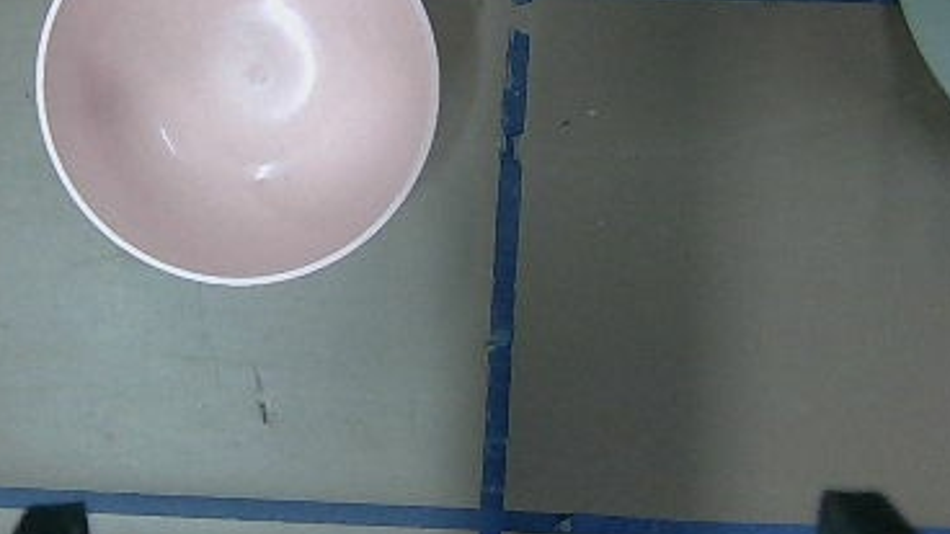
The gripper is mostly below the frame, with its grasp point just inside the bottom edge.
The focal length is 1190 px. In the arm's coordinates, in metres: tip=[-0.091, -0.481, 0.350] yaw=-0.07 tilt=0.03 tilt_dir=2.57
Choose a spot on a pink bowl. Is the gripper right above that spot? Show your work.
Pink bowl: at (238, 58)
Where the gripper would land: (407, 187)
Gap right in the image ≈ -0.069 m
Gap up in the image ≈ 0.045 m
Image right, in the arm's axes = (cos(yaw), sin(yaw)) = (cos(-0.07), sin(-0.07)) = (0.998, -0.070)
Image up, in the arm's axes = (-sin(yaw), cos(yaw)) = (0.070, 0.998)
Move = gap right · image right + gap up · image up = -0.069 · (0.998, -0.070) + 0.045 · (0.070, 0.998) = (-0.066, 0.050) m
Target = tip + move = (-0.091, -0.481) + (-0.066, 0.050) = (-0.157, -0.431) m
Length of the move = √((-0.066)² + 0.050²) = 0.083 m
Lined up (within 0.02 m)? 0.083 ≥ 0.02, so no
